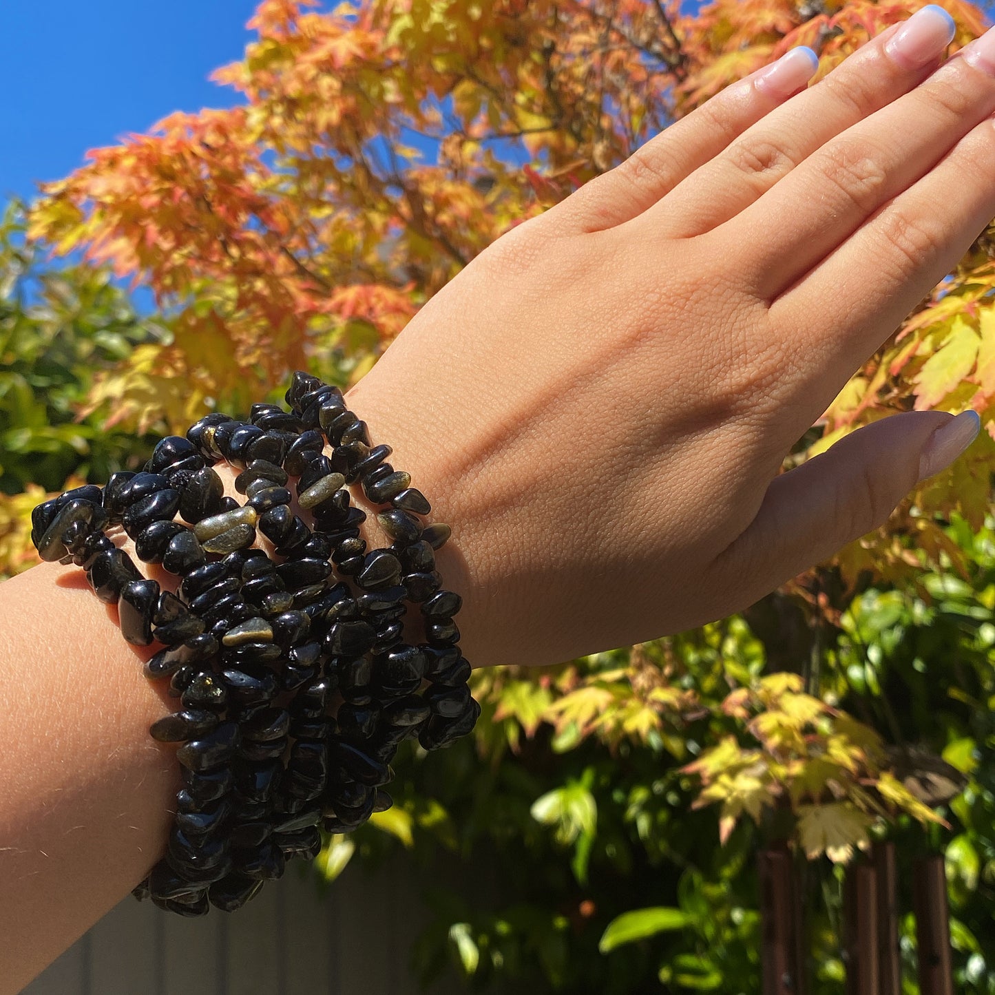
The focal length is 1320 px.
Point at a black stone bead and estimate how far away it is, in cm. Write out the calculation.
Location: (184, 726)
Opposite edges: (150, 732), (217, 719)
Size in the image = sqrt((217 - 150)^2 + (732 - 719)^2) = 68 px
Real size: about 1.3 cm
Depth = focal length * real size / size in the image = 1320 * 1.3 / 68 = 25.2 cm
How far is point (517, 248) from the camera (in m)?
0.344
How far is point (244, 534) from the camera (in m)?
0.273
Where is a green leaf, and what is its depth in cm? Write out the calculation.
Location: (641, 925)
Opposite edges: (598, 943), (684, 914)
Size in the image = sqrt((684 - 598)^2 + (943 - 914)^2) = 91 px
Real size: about 4.7 cm
Depth = focal length * real size / size in the image = 1320 * 4.7 / 91 = 68.2 cm
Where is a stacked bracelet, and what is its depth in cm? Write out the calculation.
Location: (274, 631)
Opposite edges: (257, 404), (281, 870)
Size in the image = sqrt((281 - 257)^2 + (870 - 404)^2) = 467 px
Real size: about 9.7 cm
Depth = focal length * real size / size in the image = 1320 * 9.7 / 467 = 27.4 cm
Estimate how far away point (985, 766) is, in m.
0.654
